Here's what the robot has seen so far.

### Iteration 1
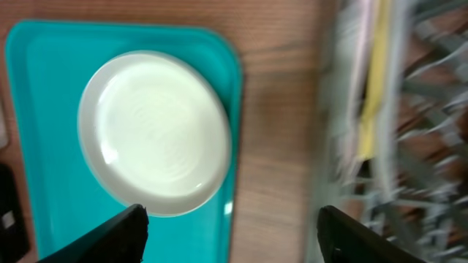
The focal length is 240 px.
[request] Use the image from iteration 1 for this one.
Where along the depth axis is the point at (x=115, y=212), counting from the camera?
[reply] 32.7cm.

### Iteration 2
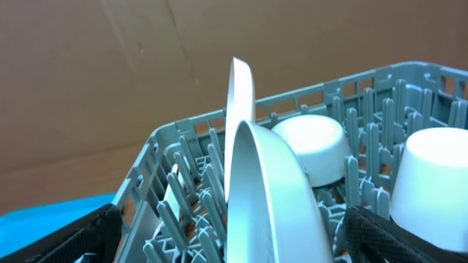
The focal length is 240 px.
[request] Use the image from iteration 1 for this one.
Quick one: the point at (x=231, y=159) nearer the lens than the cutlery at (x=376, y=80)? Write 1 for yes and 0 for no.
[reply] 0
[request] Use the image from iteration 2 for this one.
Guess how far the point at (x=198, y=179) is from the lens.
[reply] 43.9cm.
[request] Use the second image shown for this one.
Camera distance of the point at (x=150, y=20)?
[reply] 54.3cm.
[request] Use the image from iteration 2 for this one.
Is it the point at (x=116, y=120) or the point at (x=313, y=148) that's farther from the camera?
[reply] The point at (x=116, y=120).
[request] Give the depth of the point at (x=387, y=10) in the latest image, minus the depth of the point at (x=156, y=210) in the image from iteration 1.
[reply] 21.9cm.
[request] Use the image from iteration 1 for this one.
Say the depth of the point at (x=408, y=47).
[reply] 19.4cm.
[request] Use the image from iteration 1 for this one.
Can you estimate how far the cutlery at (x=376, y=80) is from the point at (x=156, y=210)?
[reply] 26.9cm.
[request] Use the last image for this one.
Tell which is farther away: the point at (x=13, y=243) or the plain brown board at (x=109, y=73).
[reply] The plain brown board at (x=109, y=73).
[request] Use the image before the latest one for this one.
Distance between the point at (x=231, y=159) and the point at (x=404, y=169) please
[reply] 16.4cm.
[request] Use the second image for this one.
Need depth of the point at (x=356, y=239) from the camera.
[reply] 8.7cm.
